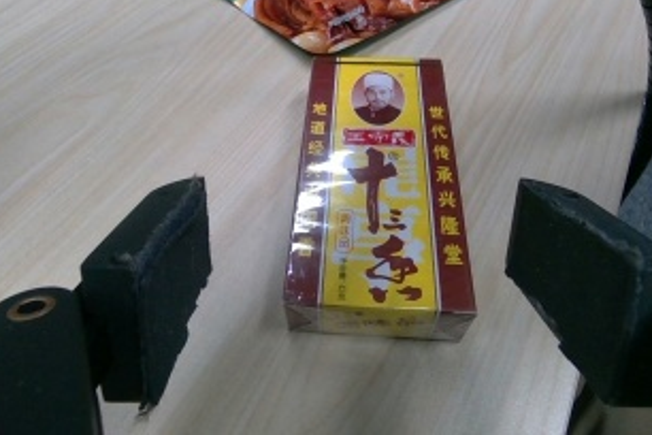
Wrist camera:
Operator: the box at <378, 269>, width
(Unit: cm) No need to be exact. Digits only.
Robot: 6
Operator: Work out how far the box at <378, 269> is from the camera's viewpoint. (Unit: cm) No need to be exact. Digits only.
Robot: 14
